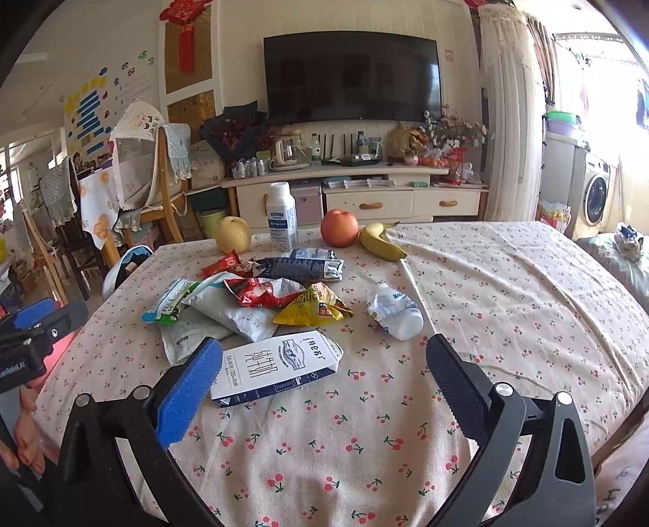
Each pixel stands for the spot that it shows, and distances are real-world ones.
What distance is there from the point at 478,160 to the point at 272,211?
170.1 cm

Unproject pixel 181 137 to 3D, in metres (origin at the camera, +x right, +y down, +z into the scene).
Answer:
(-0.895, -0.815, 1.206)

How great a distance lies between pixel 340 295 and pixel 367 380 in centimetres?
15.0

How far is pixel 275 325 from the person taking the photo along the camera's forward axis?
0.986 ft

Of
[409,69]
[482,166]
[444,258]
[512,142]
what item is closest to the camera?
[444,258]

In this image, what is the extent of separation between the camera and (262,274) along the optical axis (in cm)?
36.0

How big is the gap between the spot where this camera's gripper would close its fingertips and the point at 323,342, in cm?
13.8

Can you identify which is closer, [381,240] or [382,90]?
[381,240]

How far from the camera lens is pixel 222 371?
0.217m

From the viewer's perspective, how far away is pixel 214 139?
1286mm

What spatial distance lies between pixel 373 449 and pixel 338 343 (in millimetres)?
135

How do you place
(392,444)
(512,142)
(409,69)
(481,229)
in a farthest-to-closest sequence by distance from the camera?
1. (409,69)
2. (512,142)
3. (481,229)
4. (392,444)

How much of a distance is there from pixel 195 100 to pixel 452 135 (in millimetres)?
1857

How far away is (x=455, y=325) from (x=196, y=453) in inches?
12.94

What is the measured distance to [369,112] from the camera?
1.428 meters

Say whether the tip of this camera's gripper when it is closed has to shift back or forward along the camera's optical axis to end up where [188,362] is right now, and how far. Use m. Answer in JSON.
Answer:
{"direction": "back", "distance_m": 0.047}

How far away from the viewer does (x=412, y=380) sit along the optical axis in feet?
0.750

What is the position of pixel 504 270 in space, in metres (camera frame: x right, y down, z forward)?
(0.332, 0.003, 0.380)

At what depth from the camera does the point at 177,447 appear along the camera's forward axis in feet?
0.533

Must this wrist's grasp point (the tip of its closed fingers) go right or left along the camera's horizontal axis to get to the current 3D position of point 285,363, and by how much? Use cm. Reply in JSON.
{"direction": "left", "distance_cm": 4.1}

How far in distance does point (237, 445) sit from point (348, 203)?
142.9cm

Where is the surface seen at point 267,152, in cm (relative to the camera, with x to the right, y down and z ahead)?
(-37.6, -74.8, 146.5)

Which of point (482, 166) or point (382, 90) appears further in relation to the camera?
point (482, 166)

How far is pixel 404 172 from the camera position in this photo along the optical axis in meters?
1.412

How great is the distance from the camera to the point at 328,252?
0.432 meters

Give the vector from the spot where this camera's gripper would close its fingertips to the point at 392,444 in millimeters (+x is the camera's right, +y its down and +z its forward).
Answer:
(56, 116, 43)

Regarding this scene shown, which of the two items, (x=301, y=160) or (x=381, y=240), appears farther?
(x=301, y=160)
